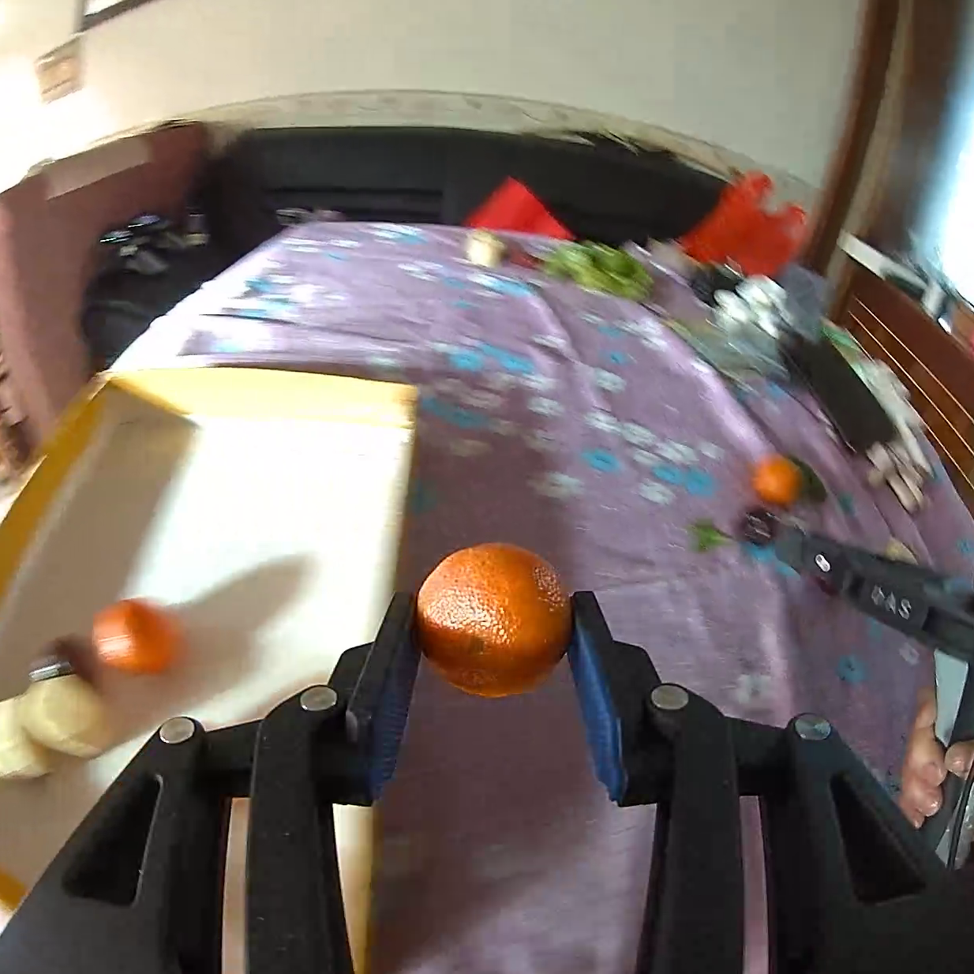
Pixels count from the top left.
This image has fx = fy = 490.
Is the orange at x=495, y=612's width under 6.5 centimeters?
Answer: yes
Say which is more distant from the camera: the orange at x=495, y=612 or the yellow-rimmed white tray at x=241, y=498.
Answer: the yellow-rimmed white tray
